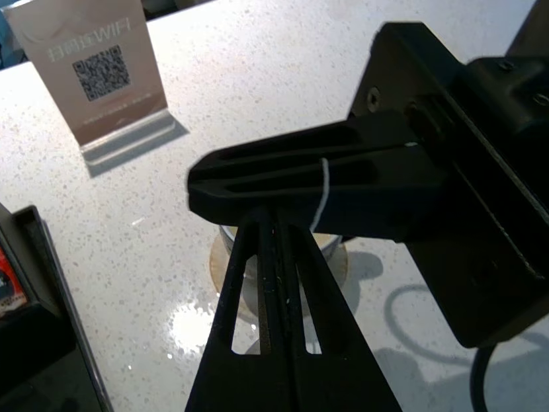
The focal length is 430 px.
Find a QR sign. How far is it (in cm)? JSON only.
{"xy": [100, 70], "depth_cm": 38.4}
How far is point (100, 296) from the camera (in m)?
0.380
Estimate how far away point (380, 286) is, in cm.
36.9
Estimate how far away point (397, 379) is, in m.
0.332
